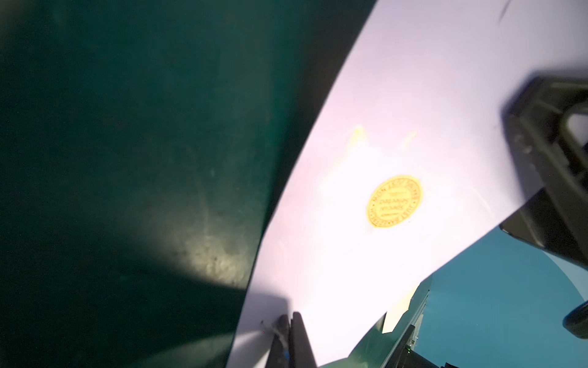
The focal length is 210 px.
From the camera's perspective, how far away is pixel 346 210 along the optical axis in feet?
0.31

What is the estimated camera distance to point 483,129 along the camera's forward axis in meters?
0.10

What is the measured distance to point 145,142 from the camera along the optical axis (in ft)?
0.14

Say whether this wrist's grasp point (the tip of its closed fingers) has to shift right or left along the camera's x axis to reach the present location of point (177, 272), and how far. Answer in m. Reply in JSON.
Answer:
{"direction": "left", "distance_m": 0.031}

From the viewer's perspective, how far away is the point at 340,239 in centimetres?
10.3

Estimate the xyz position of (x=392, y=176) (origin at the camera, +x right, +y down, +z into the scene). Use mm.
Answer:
(47, -10, 95)

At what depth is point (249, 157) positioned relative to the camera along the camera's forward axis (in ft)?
0.21

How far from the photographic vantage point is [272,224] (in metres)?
0.08

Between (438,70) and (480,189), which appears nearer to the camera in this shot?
(438,70)

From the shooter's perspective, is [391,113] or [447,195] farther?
[447,195]

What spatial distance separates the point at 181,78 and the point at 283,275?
0.238 feet

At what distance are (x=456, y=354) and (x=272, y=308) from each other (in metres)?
0.80

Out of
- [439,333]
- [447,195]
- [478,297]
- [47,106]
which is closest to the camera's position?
[47,106]

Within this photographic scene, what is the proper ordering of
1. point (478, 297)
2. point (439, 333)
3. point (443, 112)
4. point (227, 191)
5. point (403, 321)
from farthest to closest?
point (439, 333), point (478, 297), point (403, 321), point (443, 112), point (227, 191)

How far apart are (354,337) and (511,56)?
18.0cm

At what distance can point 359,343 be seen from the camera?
199 millimetres

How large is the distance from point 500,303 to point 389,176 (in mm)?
703

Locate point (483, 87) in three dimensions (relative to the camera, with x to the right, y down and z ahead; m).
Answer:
(0.088, -0.048, 0.093)

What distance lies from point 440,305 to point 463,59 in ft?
2.42

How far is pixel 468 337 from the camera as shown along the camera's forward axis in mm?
572

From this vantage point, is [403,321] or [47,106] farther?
[403,321]

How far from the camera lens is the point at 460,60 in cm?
8.0

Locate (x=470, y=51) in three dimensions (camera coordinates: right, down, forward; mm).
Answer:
(71, -55, 80)

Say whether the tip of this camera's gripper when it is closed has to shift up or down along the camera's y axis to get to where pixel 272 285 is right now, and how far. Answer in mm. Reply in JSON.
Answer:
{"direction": "up", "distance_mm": 18}

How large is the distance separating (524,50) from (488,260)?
0.64 metres

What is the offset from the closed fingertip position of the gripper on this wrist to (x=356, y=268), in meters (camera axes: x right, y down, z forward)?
(0.039, -0.013, 0.025)

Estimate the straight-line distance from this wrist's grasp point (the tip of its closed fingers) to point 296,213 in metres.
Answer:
0.05
